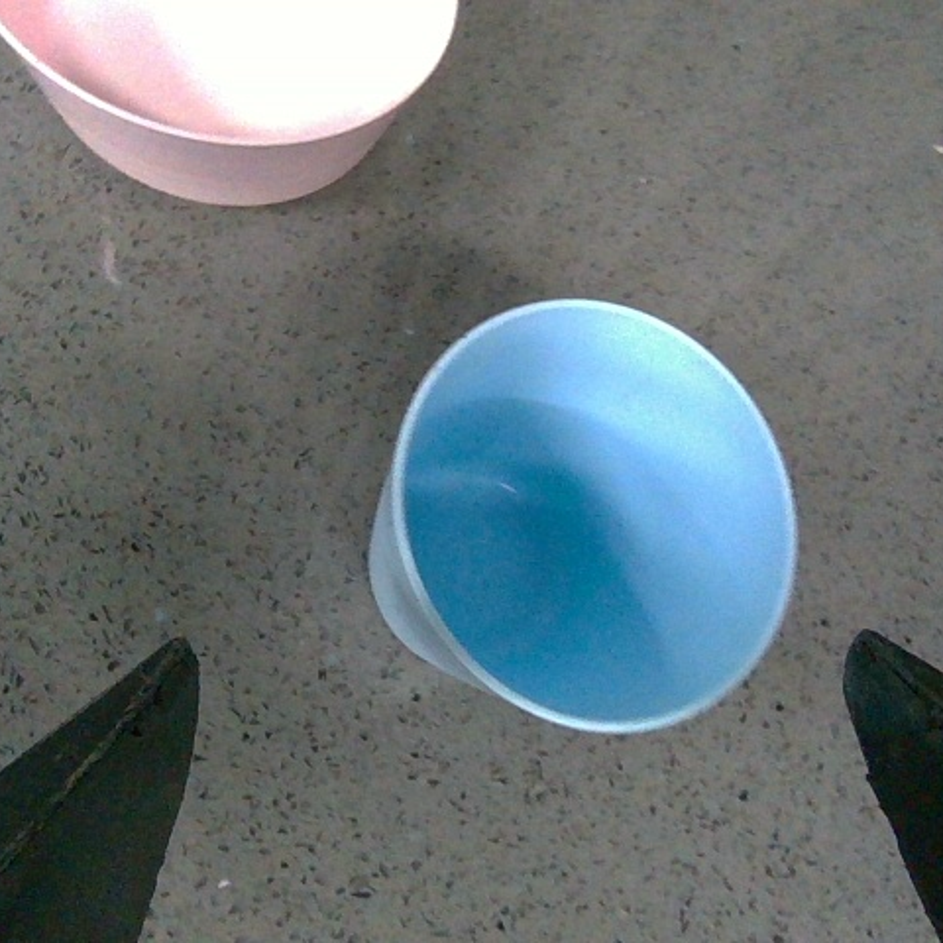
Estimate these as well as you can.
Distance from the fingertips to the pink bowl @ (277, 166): 145 millimeters.
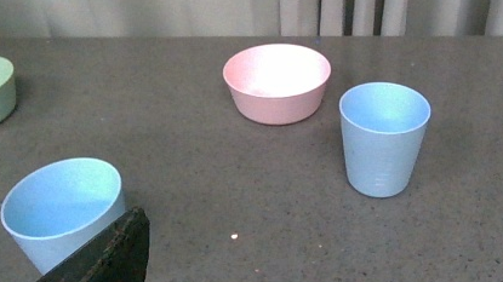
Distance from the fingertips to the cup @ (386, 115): 353 millimeters.
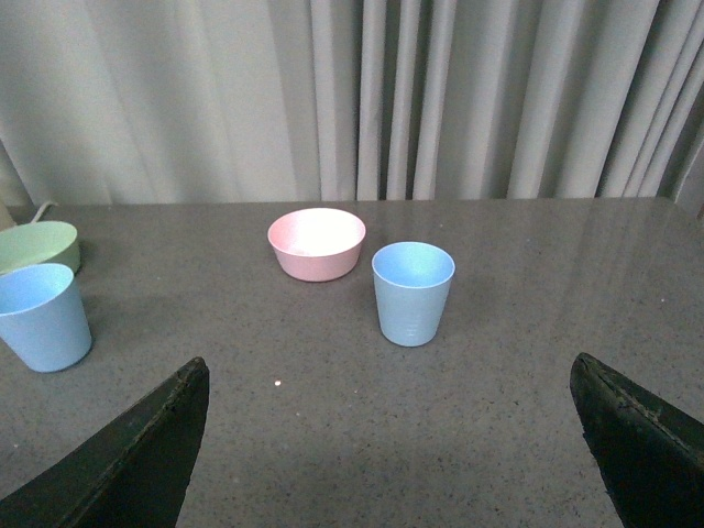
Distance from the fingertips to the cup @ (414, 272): 351 millimeters.
